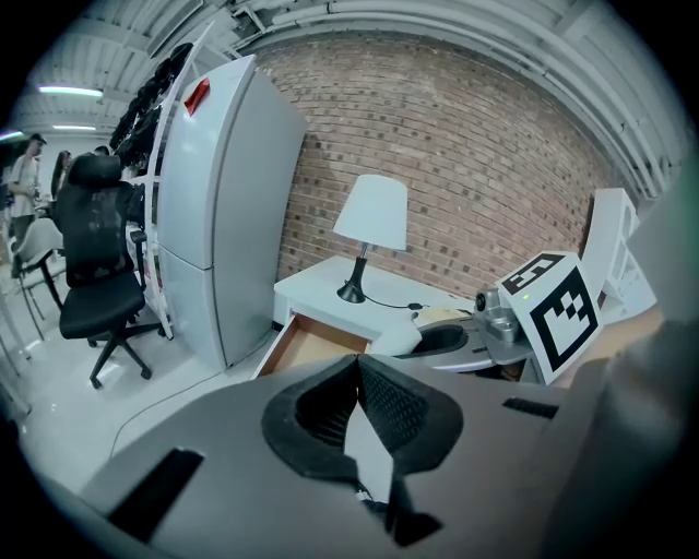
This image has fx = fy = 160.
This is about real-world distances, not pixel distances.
Give an estimate of the distance between the spot at (358, 228) and the spot at (426, 305).
=> It comes to 481 mm.
Give an estimate of the distance between the spot at (279, 278) and the spot at (381, 258).
=> It comes to 768 mm.
Give an estimate of the distance between the spot at (344, 230) and the spot at (283, 173).
=> It comes to 708 mm.
Distance of the spot at (279, 278) from the lens?
=> 1186 mm or so.
